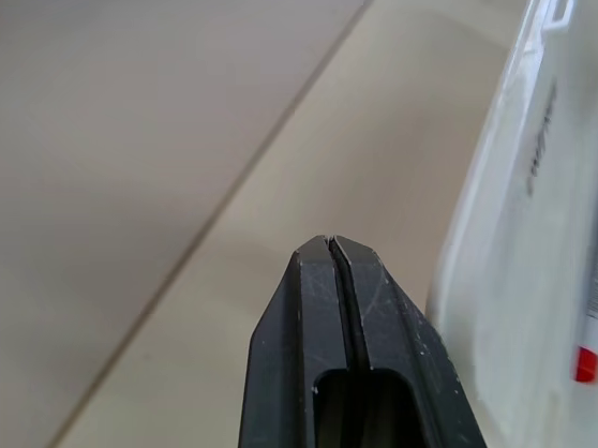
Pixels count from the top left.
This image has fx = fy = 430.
Q: What's the distance to the surface at (518, 318) from the camera position?
A: 13.5 centimetres
B: 22.5 centimetres
A: A
Q: how far away is the surface at (108, 358) from the camera in this shot
A: 14.7 centimetres
B: 28.4 centimetres
A: A
Q: How far is the surface at (275, 327) from the surface at (518, 318)?
A: 29.4 centimetres
B: 17.2 centimetres
C: 50.1 centimetres
D: 10.1 centimetres
A: D
Q: I want to know how far the surface at (360, 47) is from the camera.
A: 47.3 centimetres
B: 11.2 centimetres
C: 23.0 centimetres
A: C
Q: Can you tell how far the surface at (513, 122) is from the camera?
A: 15.7 centimetres
B: 26.3 centimetres
C: 9.3 centimetres
D: 44.1 centimetres
A: C
